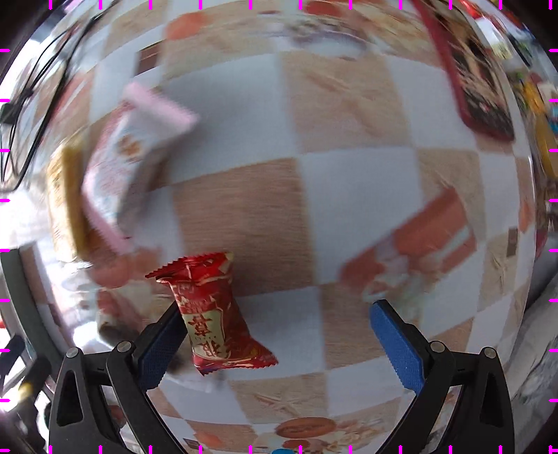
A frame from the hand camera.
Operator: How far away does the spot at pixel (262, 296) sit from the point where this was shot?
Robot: 12.3 cm
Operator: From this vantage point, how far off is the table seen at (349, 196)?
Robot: 11.6 cm
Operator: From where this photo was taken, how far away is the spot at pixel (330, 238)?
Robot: 11.9 cm
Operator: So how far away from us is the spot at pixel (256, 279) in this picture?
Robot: 12.1 cm
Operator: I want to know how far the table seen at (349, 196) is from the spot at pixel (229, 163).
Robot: 6.9 cm
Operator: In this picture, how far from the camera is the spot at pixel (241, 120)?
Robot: 10.8 cm
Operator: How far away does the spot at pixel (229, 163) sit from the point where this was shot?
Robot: 11.2 cm
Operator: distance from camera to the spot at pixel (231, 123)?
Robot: 10.8 cm
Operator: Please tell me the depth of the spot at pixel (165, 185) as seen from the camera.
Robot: 11.2 cm
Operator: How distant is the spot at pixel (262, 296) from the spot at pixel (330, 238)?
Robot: 5.1 cm
